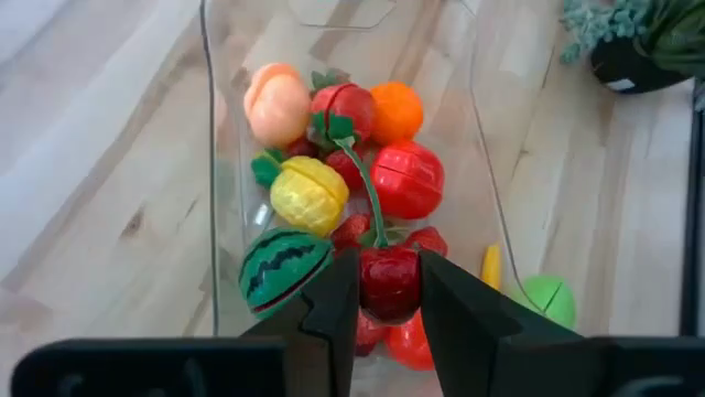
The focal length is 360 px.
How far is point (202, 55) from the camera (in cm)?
30.1
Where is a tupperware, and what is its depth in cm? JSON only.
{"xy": [220, 165], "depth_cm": 27.6}
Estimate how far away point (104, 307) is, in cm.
23.3
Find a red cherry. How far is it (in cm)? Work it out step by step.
Pixel: (388, 280)
Edges: (389, 247), (389, 323)
Size in pixels = 323 − 247 = 76 px
Real size ≈ 2.1 cm
Distance = focal length × real size / size in pixels = 360 × 2.1 / 76 = 9.9 cm
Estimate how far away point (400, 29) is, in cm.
35.4
